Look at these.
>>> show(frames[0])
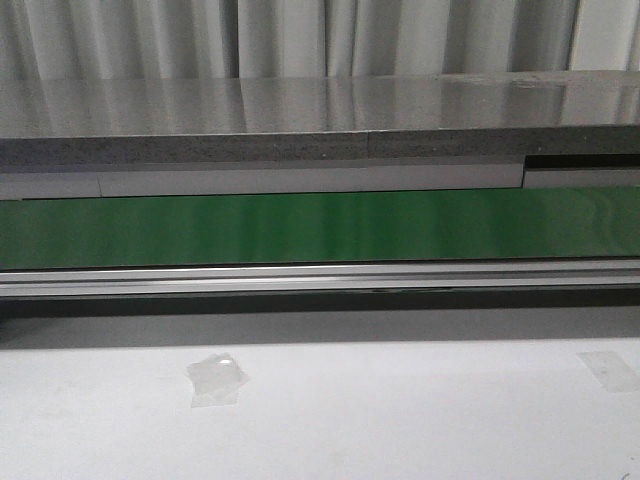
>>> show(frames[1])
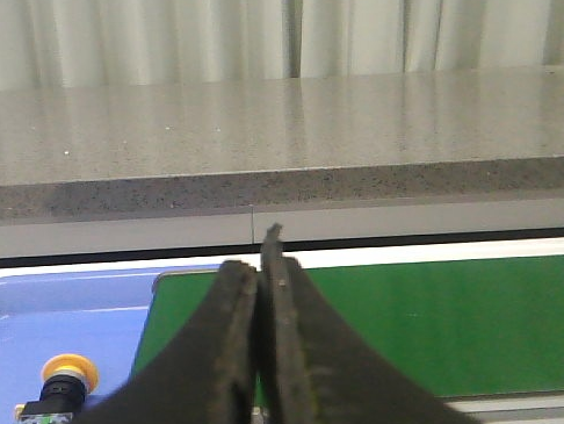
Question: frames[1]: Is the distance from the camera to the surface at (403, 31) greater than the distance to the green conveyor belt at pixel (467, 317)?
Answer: Yes

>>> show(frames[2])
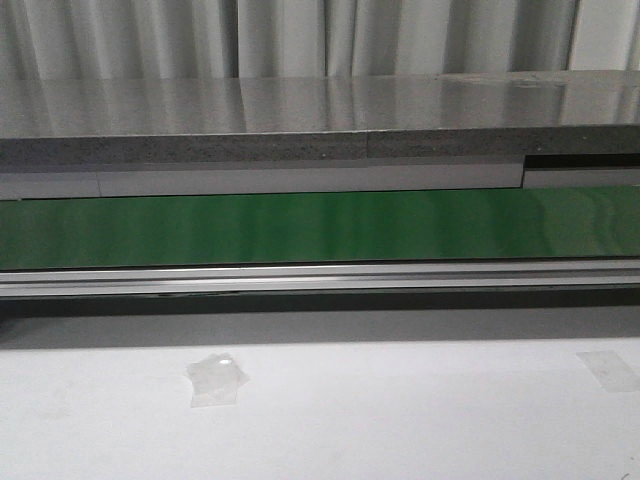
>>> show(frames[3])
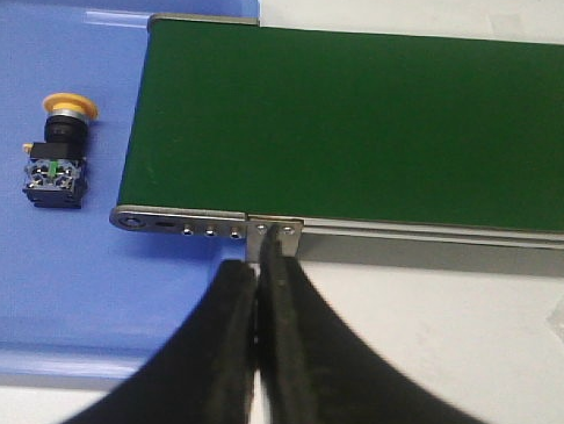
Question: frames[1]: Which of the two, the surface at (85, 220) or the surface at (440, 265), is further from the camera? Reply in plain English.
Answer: Looks like the surface at (85, 220).

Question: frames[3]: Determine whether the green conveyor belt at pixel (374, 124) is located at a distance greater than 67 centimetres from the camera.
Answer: No

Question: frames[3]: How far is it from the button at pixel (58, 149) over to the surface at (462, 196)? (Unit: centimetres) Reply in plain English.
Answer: Roughly 26.4 centimetres.

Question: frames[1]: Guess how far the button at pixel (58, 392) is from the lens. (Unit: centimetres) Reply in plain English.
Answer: 38.6 centimetres from the camera.

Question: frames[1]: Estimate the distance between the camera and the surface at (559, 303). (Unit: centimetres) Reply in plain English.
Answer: Close to 40.2 centimetres.

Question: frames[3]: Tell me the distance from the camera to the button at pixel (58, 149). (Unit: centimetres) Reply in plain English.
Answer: I'd estimate 38.1 centimetres.

